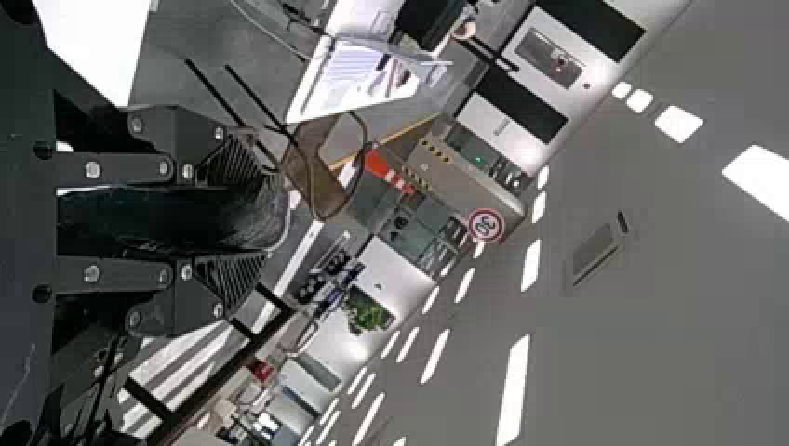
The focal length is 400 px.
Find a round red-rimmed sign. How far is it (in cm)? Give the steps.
Location: (486, 220)
Endpoints: (469, 225), (505, 225)
Span in pixels = 505 - 469 = 36 px
Real span ≈ 43.1 cm
Depth = focal length × real span / span in pixels = 400 × 43.1 / 36 = 478.9 cm
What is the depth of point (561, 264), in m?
4.648
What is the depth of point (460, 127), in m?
10.143
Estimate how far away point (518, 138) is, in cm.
981.0
